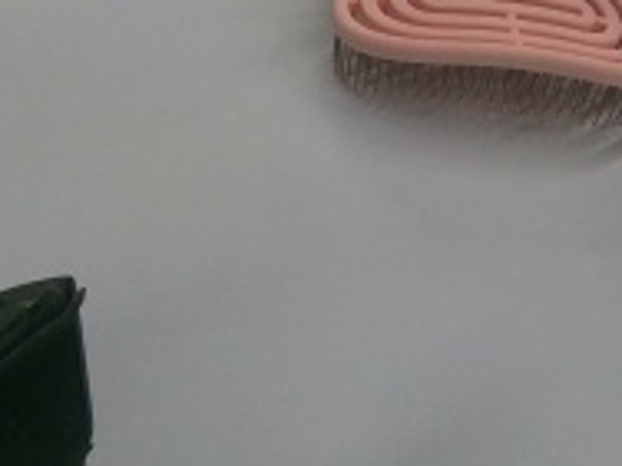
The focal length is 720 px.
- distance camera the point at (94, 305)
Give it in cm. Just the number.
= 17.6
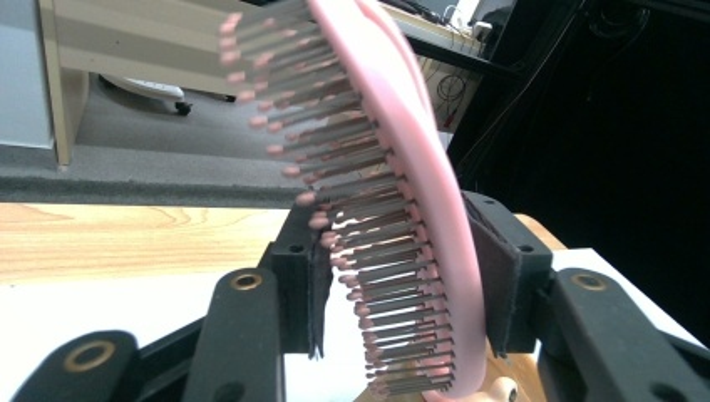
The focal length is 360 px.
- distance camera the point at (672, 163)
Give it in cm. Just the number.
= 101.8
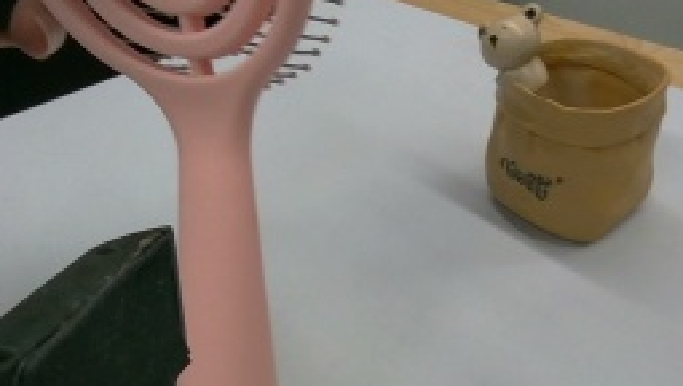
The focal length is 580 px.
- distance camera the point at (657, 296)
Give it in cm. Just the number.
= 24.7
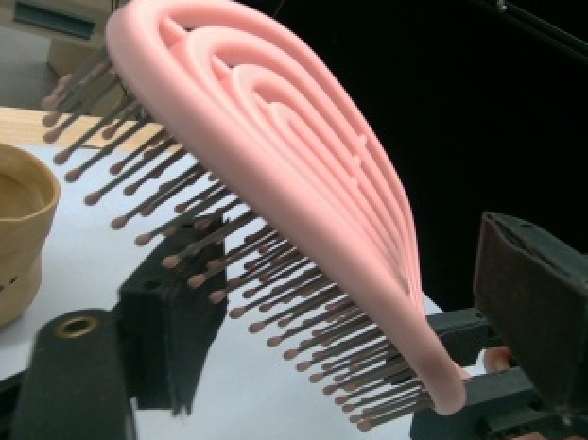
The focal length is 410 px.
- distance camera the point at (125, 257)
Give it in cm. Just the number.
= 30.0
